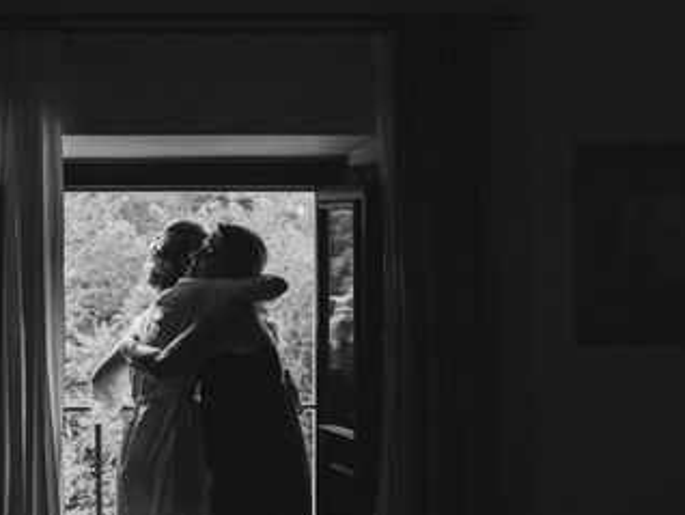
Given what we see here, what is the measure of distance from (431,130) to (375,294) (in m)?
0.52

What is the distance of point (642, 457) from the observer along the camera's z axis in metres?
3.41

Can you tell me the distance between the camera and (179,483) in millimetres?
3276

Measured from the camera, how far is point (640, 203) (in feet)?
11.1

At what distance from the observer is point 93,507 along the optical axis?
13.4 ft

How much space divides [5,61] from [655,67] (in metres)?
1.94

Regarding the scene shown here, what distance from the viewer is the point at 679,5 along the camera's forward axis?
11.3ft

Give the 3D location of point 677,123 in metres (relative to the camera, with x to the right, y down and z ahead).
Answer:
(1.00, -0.40, 3.42)

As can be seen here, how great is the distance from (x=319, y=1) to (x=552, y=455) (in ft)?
5.04

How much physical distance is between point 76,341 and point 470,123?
1.97 meters

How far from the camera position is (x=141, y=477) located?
3.28 m

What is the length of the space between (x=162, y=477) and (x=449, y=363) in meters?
0.93

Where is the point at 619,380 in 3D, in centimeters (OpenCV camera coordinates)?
(83, 37, 340)

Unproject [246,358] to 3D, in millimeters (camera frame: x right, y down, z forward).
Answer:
(-295, 311, 3319)

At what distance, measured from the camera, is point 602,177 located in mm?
3369

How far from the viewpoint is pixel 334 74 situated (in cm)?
328

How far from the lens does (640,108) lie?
11.2ft

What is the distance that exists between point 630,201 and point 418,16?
2.78 ft
